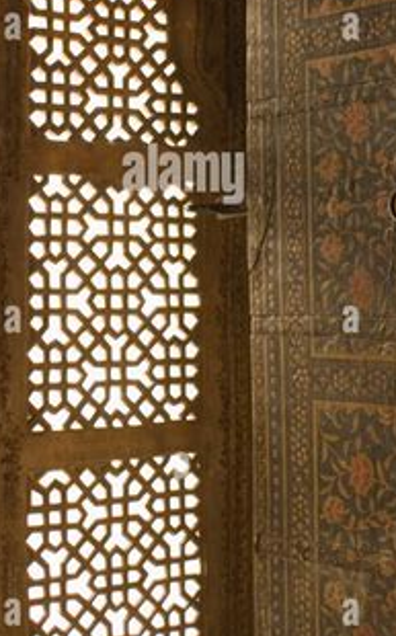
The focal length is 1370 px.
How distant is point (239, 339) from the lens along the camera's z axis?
496 centimetres

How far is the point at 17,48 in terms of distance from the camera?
4402 millimetres

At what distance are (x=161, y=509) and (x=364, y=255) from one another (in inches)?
47.1

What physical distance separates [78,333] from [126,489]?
22.4 inches

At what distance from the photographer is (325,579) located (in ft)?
14.5

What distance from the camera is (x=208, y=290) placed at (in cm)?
489

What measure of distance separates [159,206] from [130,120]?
318 mm

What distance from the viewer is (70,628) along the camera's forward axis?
4538mm

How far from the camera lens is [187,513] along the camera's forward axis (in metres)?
4.85

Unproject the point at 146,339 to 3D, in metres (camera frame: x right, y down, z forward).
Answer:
(-0.18, 0.07, 4.74)

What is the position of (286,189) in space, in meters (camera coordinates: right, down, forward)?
(0.29, -0.43, 4.54)

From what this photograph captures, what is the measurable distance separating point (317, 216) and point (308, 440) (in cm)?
73

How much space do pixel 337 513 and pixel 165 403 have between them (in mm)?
759

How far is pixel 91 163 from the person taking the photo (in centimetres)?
458

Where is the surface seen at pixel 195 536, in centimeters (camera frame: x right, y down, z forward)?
(-1, 76, 486)

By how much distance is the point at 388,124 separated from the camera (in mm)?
4180

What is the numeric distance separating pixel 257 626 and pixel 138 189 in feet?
5.03

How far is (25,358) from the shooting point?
14.5 ft
